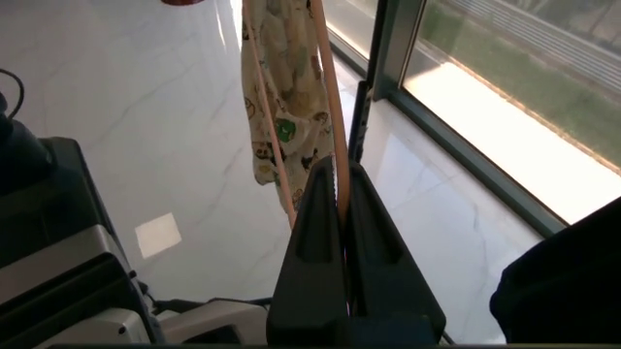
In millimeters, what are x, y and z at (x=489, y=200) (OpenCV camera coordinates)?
(771, 107, 1345)

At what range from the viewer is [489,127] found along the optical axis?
136.7cm

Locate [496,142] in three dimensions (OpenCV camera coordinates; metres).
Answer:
(0.812, -0.144, 1.364)

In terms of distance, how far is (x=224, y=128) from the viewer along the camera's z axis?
158.0 cm

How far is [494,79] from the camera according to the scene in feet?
4.131

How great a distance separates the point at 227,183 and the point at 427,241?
0.868 m

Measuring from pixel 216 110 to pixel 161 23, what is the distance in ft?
3.489

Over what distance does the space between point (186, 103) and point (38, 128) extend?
729mm

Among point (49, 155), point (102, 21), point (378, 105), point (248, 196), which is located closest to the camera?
point (49, 155)

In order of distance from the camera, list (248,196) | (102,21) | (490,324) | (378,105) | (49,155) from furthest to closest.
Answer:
1. (102,21)
2. (378,105)
3. (248,196)
4. (490,324)
5. (49,155)

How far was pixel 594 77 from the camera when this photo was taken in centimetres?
95.9

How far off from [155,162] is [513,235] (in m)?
1.558

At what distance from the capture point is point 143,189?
4.432ft

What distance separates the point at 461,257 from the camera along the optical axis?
1.211 meters

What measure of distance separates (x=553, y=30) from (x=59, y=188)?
1354 millimetres

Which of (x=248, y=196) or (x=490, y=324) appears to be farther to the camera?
(x=248, y=196)

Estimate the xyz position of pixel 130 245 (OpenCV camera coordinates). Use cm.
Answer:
(-68.2, 26.9, 119.6)

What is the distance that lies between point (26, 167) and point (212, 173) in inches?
38.52

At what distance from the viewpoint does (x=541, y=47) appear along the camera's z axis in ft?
3.448

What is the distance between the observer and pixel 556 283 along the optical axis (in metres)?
0.572

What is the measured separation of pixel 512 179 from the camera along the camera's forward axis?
4.386ft

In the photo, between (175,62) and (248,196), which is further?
(175,62)

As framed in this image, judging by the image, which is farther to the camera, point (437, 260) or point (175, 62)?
point (175, 62)
